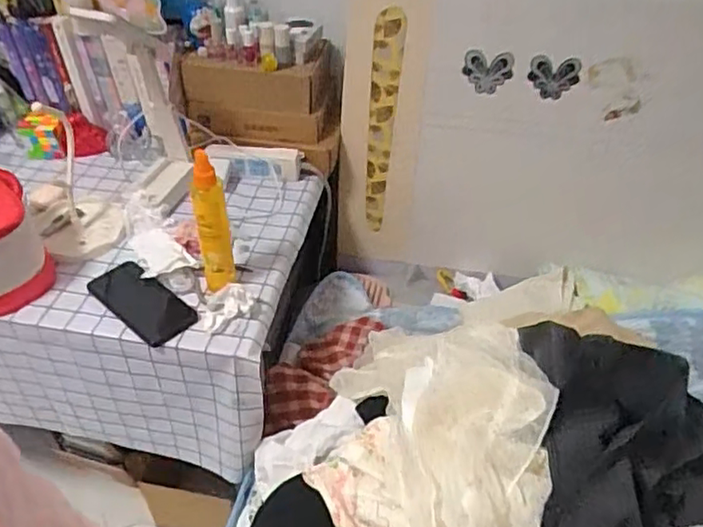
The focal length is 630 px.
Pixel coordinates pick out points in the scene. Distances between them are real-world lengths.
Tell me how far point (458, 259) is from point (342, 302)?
0.822 ft

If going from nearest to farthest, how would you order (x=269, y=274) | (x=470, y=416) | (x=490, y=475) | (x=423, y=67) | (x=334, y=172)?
(x=490, y=475) → (x=470, y=416) → (x=269, y=274) → (x=423, y=67) → (x=334, y=172)

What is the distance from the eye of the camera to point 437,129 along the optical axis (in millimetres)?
1065

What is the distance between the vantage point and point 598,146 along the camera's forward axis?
3.471 feet

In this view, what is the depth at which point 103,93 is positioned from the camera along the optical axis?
1067 millimetres

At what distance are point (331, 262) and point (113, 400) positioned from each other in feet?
1.69

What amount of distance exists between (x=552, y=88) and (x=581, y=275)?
0.34m

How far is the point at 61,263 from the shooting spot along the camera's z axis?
0.92 meters

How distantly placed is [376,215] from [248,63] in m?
0.36

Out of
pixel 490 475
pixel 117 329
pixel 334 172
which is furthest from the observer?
pixel 334 172

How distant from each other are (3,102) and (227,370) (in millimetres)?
696

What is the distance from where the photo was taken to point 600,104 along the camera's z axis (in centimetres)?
101.1

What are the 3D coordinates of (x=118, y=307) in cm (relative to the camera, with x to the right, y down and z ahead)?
(-31.7, 6.0, 85.6)

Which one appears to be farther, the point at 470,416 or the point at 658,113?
the point at 658,113

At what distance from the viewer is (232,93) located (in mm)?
1033

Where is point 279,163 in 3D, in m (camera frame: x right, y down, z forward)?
(-0.122, -0.169, 1.057)

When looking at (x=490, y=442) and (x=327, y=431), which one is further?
(x=327, y=431)

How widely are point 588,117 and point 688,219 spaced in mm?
279

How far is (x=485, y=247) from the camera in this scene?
1209 millimetres

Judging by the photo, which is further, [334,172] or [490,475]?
[334,172]

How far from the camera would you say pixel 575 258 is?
121.0cm

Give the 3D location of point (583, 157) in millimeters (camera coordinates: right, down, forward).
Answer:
(399, -182, 1079)

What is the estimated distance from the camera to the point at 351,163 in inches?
44.17
